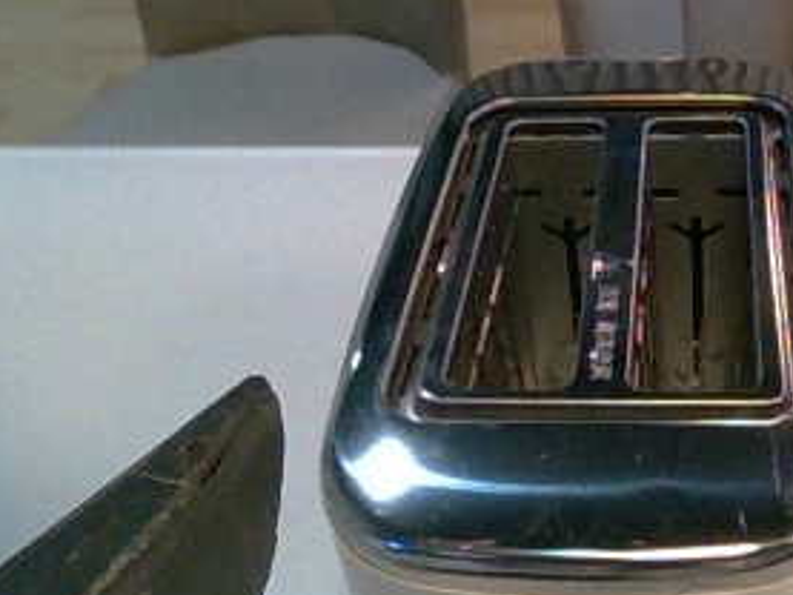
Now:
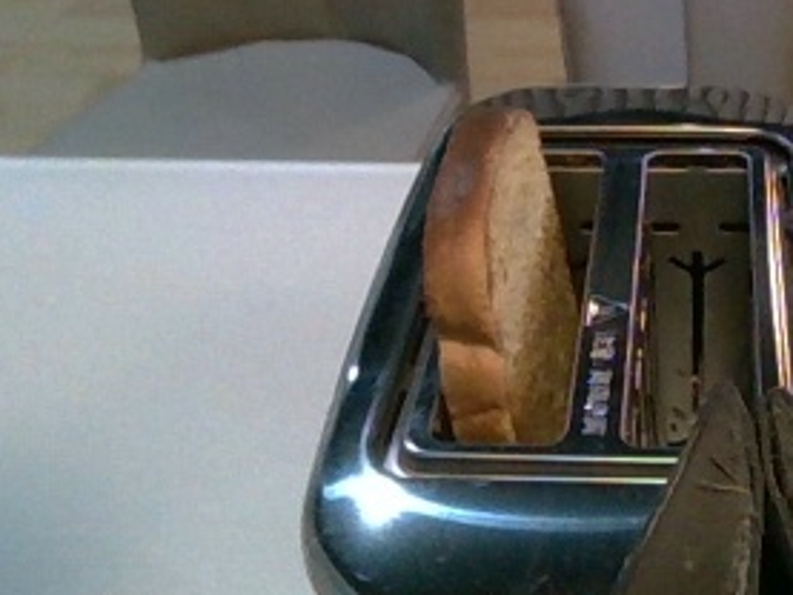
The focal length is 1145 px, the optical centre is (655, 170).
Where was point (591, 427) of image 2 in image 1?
[597, 373]
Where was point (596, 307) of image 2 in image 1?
[600, 263]
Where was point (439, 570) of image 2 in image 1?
[452, 505]
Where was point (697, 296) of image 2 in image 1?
[696, 261]
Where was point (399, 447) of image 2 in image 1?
[413, 395]
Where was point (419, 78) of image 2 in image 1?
[421, 70]
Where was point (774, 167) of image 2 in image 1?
[770, 132]
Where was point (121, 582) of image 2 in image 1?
hidden
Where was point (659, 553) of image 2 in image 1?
on the gripper
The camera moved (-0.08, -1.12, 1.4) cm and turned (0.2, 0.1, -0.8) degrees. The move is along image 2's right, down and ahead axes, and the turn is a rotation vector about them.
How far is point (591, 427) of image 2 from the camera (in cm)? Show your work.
Same point in image 1: (597, 373)
Lens distortion: small
With the camera's turn undone = (597, 373) rotated by (-0.2, -0.1, 0.8) degrees = (592, 376)
Parallax in y = 376 - 427 = -51 px
Pixels from centre = 376 - 170 = 206 px
Depth = (focal length * move down - pixels from centre * move ahead) / parallax = (1145 * (-1.12) - 206 * 1.4) / (-51) = (-1282.4 - 288.4) / (-51) = -1570.8 / (-51) = 30.8 cm
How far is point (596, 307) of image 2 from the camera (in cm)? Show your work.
Same point in image 1: (600, 263)
Lens distortion: small
With the camera's turn undone = (600, 263) rotated by (-0.2, -0.1, 0.8) degrees = (597, 266)
Parallax in y = 266 - 307 = -41 px
Pixels from centre = 266 - 170 = 96 px
Depth = (focal length * move down - pixels from centre * move ahead) / parallax = (1145 * (-1.12) - 96 * 1.4) / (-41) = (-1282.4 - 134.4) / (-41) = -1416.8 / (-41) = 34.6 cm
